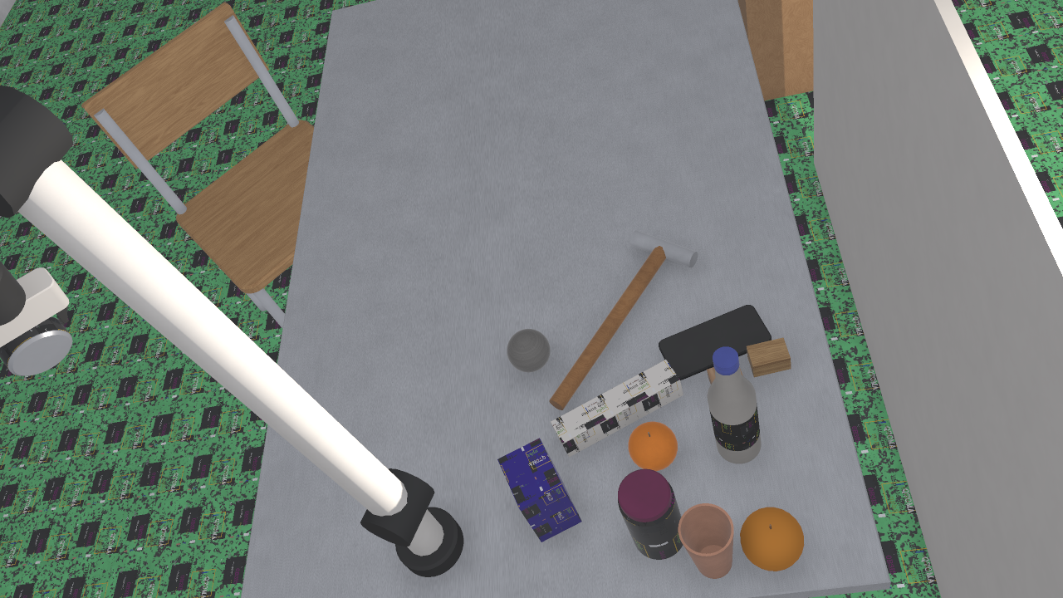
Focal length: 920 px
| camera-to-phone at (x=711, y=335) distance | 137 centimeters. |
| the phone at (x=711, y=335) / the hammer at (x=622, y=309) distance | 14 centimeters. |
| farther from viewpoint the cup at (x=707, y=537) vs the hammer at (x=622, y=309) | The hammer. |
